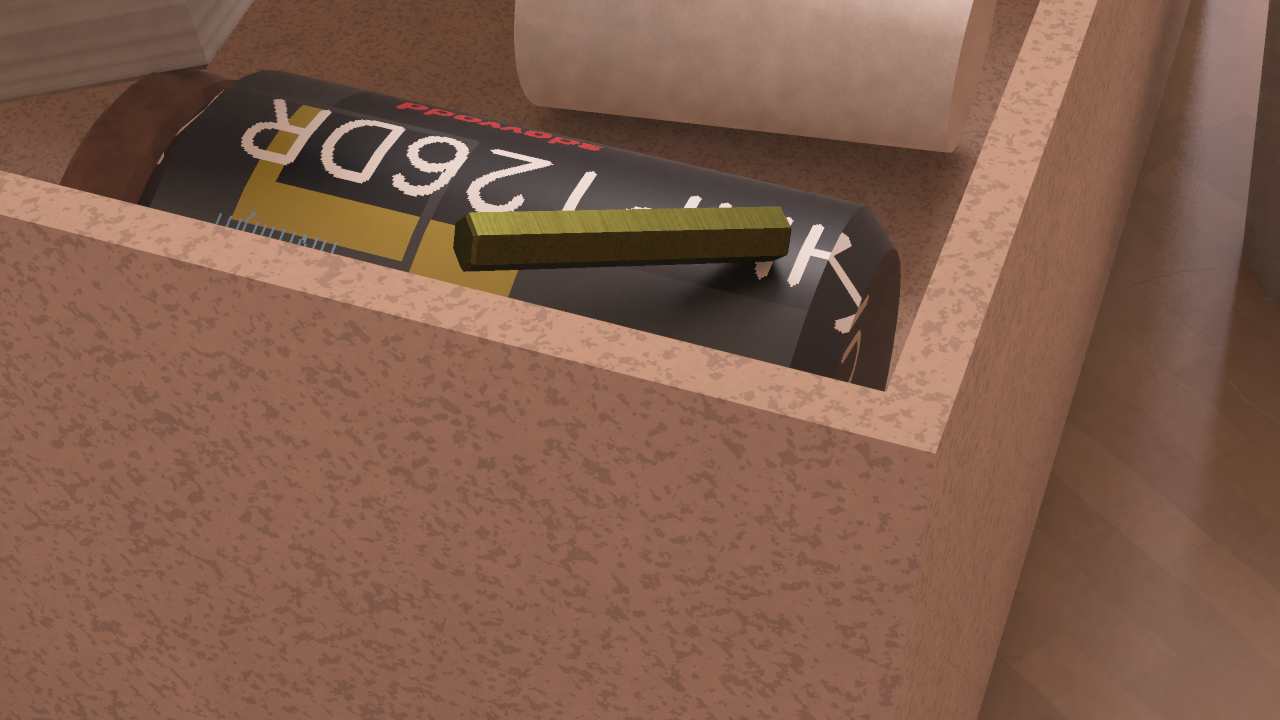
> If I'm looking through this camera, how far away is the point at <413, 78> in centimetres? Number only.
50.3
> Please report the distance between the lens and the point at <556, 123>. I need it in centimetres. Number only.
49.1
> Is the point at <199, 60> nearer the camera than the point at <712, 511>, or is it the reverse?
point at <712, 511>
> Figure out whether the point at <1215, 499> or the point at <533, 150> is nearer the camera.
point at <533, 150>
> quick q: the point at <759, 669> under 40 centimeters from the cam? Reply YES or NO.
YES.
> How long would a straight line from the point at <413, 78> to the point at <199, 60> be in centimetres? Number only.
13.5
